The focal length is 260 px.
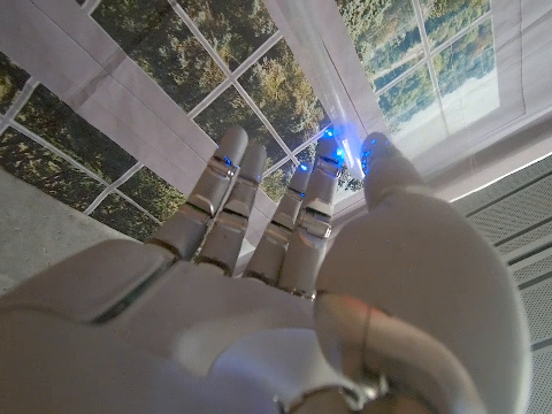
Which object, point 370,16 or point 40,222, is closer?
point 370,16

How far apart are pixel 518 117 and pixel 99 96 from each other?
887 millimetres

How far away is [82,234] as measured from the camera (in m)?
0.662

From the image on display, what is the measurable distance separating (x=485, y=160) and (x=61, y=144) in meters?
0.970

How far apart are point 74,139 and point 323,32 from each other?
52.1 centimetres

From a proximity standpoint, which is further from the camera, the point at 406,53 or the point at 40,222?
the point at 40,222

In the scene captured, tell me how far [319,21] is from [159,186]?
0.468 metres

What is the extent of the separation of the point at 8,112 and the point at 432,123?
85.2 cm

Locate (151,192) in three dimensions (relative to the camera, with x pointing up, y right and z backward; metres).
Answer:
(0.030, -0.296, -0.644)

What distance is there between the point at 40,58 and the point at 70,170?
217mm

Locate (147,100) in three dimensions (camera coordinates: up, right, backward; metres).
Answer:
(0.184, -0.239, -0.512)

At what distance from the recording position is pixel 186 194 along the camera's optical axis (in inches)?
25.80

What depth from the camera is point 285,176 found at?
2.106 feet

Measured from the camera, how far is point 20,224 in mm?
565

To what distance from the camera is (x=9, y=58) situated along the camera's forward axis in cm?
45.9

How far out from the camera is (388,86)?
0.516 meters

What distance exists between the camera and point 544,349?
845 mm

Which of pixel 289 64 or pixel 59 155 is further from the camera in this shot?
pixel 59 155

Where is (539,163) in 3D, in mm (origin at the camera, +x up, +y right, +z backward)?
(198, 1313, -1185)

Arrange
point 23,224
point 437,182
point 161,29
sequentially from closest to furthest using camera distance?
point 161,29, point 23,224, point 437,182

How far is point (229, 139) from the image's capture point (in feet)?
0.463

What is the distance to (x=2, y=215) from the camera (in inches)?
21.61

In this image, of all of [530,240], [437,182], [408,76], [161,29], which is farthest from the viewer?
[530,240]
